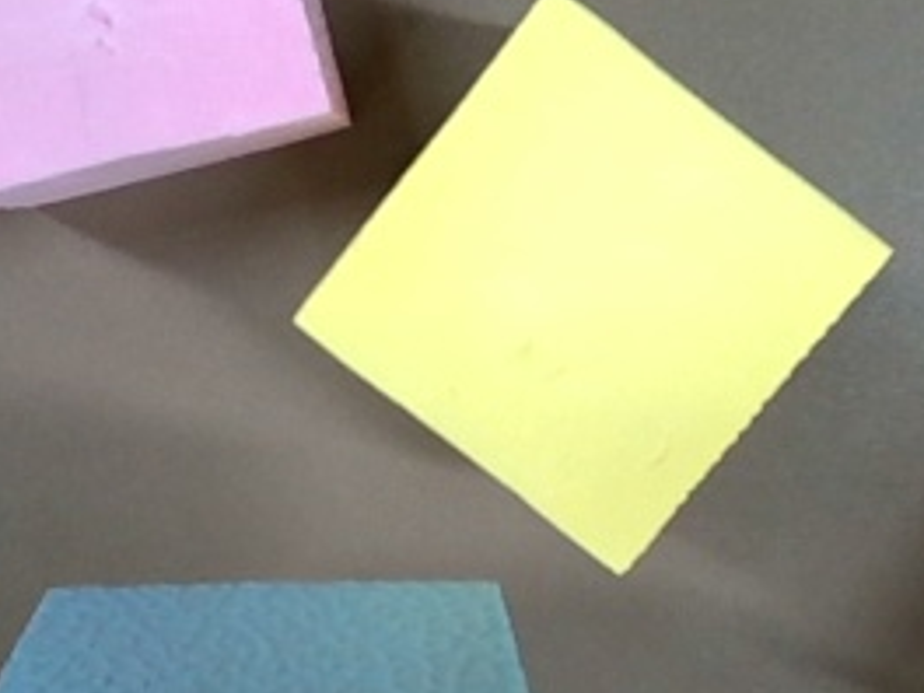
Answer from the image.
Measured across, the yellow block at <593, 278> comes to 60 millimeters.
